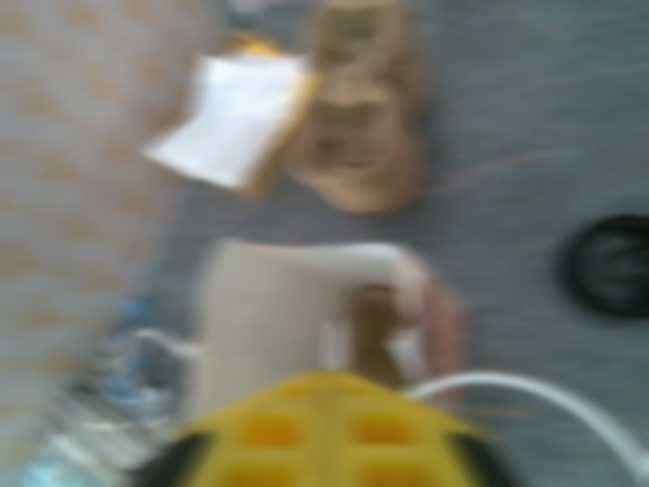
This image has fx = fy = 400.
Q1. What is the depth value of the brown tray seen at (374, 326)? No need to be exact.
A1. The depth is 417 millimetres.

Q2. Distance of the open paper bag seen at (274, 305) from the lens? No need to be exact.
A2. Its depth is about 293 millimetres.

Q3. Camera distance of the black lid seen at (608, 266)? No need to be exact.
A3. Roughly 355 millimetres.

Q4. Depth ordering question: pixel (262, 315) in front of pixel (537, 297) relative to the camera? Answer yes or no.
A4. yes

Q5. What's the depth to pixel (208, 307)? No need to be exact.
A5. Roughly 237 millimetres from the viewpoint.

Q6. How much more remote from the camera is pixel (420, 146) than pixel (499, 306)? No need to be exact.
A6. Pixel (420, 146) is farther by 91 millimetres.

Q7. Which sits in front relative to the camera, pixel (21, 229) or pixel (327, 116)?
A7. Going with pixel (327, 116).

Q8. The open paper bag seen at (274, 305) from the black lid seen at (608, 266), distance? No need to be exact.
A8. About 301 millimetres apart.

